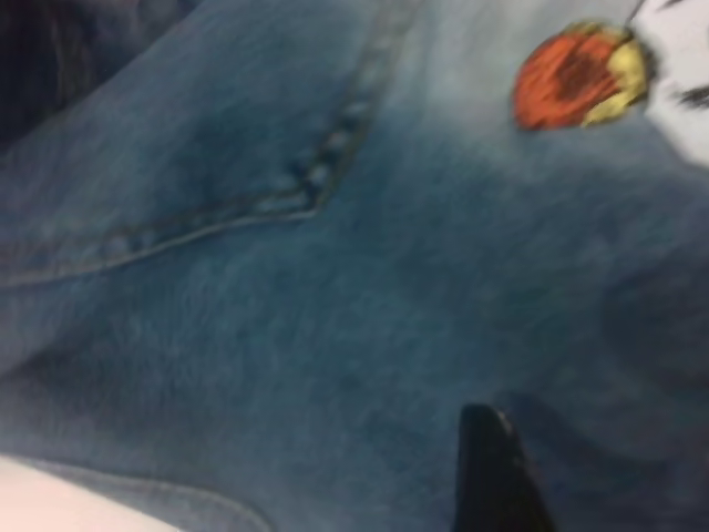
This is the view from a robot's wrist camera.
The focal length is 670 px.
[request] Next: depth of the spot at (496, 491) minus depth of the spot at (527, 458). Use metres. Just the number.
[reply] -0.091
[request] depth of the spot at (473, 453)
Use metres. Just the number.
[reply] 0.105
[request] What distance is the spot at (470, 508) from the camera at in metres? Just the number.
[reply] 0.090
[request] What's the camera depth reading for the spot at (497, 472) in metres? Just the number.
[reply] 0.099
